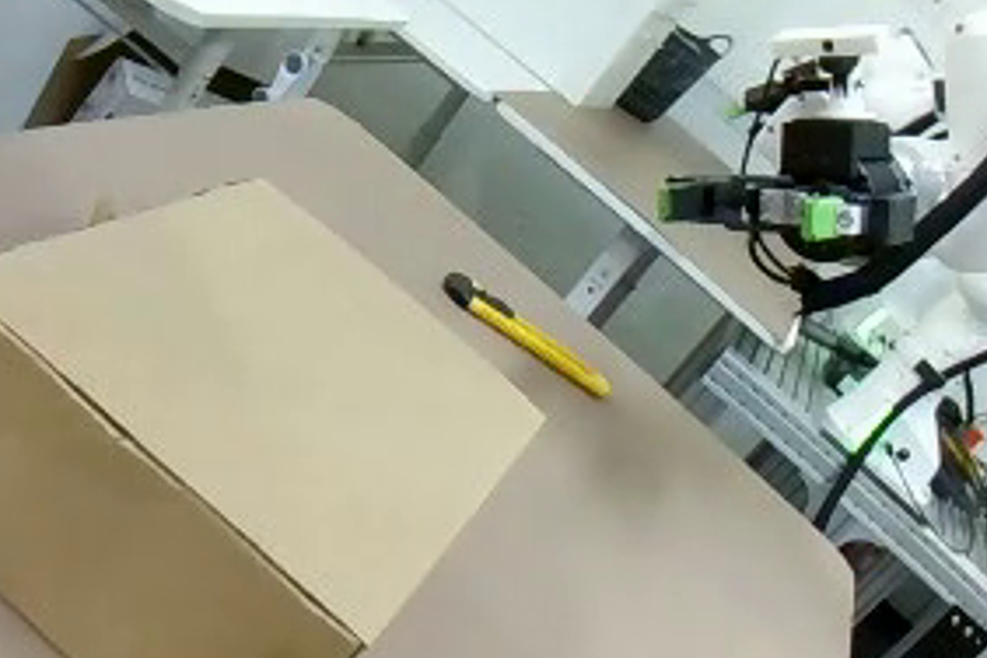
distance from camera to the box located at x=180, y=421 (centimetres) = 40
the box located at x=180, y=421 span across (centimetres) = 17
